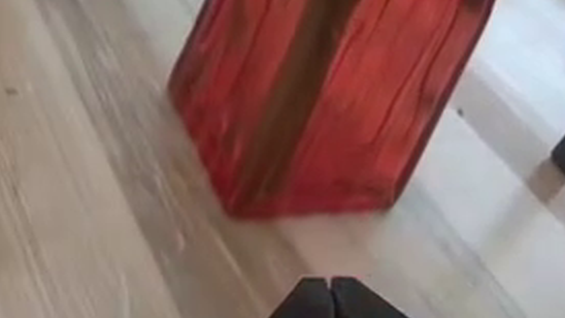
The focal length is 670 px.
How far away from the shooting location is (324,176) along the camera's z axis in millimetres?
162

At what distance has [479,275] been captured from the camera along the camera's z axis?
17.4 cm

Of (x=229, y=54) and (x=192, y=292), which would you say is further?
(x=229, y=54)

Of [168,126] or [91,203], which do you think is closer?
[91,203]

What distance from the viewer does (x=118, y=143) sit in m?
0.161

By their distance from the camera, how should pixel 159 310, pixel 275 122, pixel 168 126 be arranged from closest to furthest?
1. pixel 159 310
2. pixel 275 122
3. pixel 168 126

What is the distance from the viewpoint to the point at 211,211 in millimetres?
155

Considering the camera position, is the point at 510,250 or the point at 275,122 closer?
the point at 275,122

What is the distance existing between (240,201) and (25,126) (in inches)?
2.08

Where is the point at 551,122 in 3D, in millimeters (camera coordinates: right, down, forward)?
(103, -14, 258)

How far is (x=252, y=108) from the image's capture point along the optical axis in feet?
0.505

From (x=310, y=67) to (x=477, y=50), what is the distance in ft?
0.538

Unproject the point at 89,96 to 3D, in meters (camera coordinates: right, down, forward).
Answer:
(-0.049, -0.016, 0.170)

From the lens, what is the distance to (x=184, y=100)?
0.176m

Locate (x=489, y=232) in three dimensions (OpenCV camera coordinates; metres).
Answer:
(0.058, 0.021, 0.190)

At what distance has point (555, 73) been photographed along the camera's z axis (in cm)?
29.8

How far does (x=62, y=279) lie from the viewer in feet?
0.415

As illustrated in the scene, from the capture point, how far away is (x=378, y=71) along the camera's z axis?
15.1 cm

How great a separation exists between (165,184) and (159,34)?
6.5cm

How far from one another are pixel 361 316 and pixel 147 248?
0.065 m

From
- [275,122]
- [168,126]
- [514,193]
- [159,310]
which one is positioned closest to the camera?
[159,310]

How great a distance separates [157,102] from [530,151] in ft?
0.436
